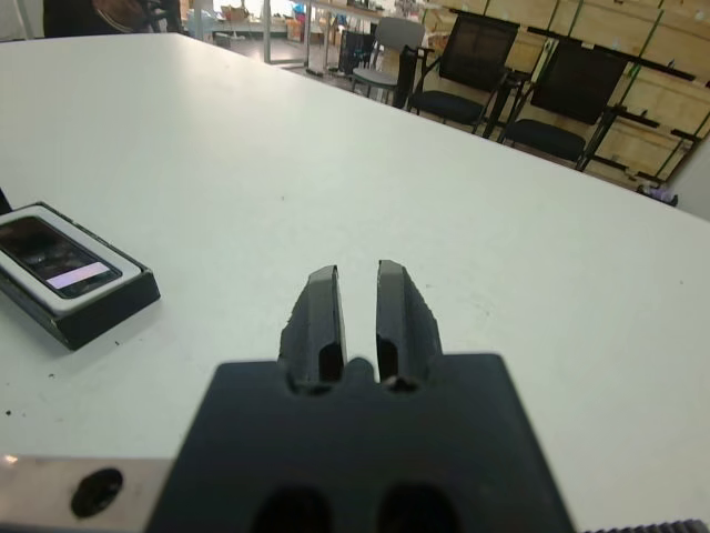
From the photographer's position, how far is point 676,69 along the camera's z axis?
178.6 centimetres

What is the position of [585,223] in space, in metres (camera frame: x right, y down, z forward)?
(0.247, -0.069, 0.371)

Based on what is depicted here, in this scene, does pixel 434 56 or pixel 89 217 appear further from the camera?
pixel 434 56

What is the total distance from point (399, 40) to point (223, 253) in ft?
8.507

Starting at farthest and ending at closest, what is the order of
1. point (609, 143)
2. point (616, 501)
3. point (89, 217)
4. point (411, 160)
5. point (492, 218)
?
1. point (609, 143)
2. point (411, 160)
3. point (492, 218)
4. point (89, 217)
5. point (616, 501)

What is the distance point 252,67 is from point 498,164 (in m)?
0.513

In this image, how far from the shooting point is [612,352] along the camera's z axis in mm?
224

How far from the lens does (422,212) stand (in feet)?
1.066

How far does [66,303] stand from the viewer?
151mm

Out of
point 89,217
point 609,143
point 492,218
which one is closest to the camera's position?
point 89,217

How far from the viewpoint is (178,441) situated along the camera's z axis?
0.138 metres

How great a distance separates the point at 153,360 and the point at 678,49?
2783 mm

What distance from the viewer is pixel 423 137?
49.8 centimetres

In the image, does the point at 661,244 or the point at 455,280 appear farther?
the point at 661,244

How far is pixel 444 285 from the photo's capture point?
246mm

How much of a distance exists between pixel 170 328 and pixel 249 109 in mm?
395

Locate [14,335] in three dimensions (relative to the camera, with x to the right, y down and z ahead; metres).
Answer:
(-0.175, 0.025, 0.159)

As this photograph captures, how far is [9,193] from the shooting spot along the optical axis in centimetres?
23.9

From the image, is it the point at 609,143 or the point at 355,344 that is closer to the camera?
the point at 355,344

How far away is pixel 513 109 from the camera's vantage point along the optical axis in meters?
2.201

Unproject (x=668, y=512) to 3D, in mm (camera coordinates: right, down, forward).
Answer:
(143, 108, 149)

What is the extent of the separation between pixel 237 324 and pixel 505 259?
0.731 ft

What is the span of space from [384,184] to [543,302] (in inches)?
7.79
